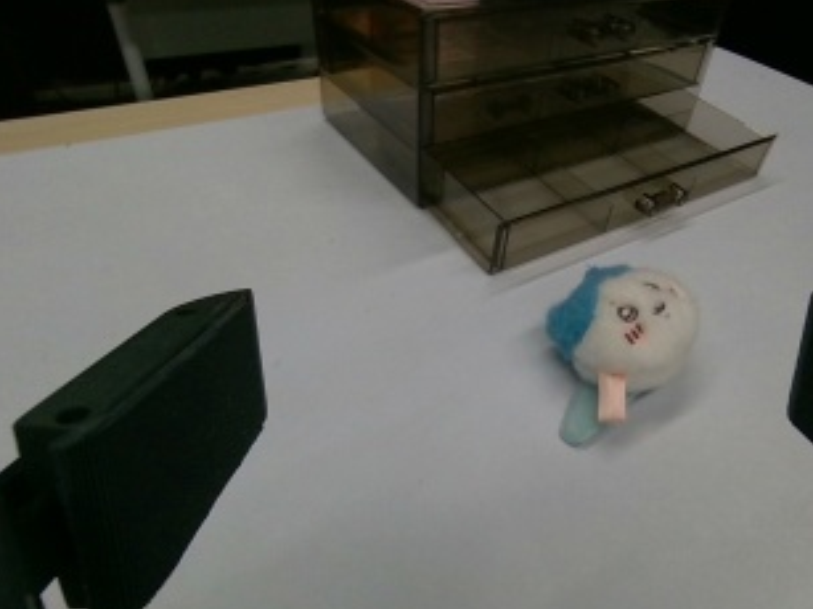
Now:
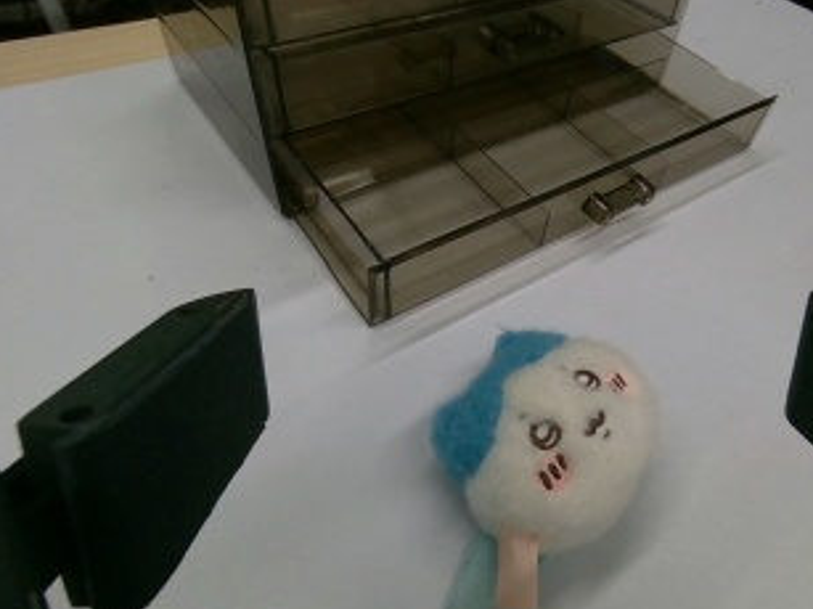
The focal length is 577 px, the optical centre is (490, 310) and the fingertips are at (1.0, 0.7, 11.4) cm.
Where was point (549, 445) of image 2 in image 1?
[630, 320]
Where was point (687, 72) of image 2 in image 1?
[707, 120]
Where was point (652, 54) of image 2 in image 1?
[678, 106]
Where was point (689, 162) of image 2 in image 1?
[712, 182]
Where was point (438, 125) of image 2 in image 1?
[522, 152]
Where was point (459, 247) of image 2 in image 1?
[549, 227]
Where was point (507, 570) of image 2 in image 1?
[605, 395]
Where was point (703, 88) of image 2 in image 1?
[720, 132]
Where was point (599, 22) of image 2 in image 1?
[637, 83]
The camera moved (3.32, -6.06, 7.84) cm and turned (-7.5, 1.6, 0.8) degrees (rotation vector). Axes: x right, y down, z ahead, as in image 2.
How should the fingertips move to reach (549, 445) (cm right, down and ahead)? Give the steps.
Same point in image 1: (630, 320)
Lens distortion: small
With the camera's turn undone = (630, 320) rotated by (7.5, -1.6, -0.8) degrees = (613, 243)
Parallax in y = 243 − 445 = -202 px
Pixels from centre = 243 − 310 = -67 px
Depth = (focal length × move down − pixels from centre × move ahead) / parallax = (577 × (-6.06) − (-67) × 7.84) / (-202) = (-3496.62 − (-525.28)) / (-202) = -2971.34 / (-202) = 14.7 cm
Right of the camera = (x − centre x) × depth / focal length = (549 − 490) × 14.7 / 577 = 1.5 cm
Down from the camera = (y − centre y) × depth / focal length = (445 − 310) × 14.7 / 577 = 3.4 cm
From the fingertips = (right, down, depth) − fingertips = (1.5, 3.4, 14.7) − (1.0, 0.7, 11.4) = (0.5, 2.7, 3.3) cm
Would the fingertips close on that exact spot? no
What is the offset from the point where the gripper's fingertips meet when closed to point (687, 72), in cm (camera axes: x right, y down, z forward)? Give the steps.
Same point in image 1: (707, 120)
Lens distortion: small
With the camera's turn undone = (707, 120) rotated by (7.5, -1.6, -0.8) degrees = (697, 31)
Parallax in y = 31 − 72 = -41 px
Pixels from centre = 31 − 310 = -279 px
Depth = (focal length × move down − pixels from centre × move ahead) / parallax = (577 × (-6.06) − (-279) × 7.84) / (-41) = (-3496.62 − (-2187.36)) / (-41) = -1309.26 / (-41) = 31.9 cm
Right of the camera = (x − centre x) × depth / focal length = (687 − 490) × 31.9 / 577 = 10.9 cm
Down from the camera = (y − centre y) × depth / focal length = (72 − 310) × 31.9 / 577 = -13.2 cm
From the fingertips = (right, down, depth) − fingertips = (10.9, -13.2, 31.9) − (1.0, 0.7, 11.4) = (9.9, -13.9, 20.5) cm
Would the fingertips close on that exact spot? no
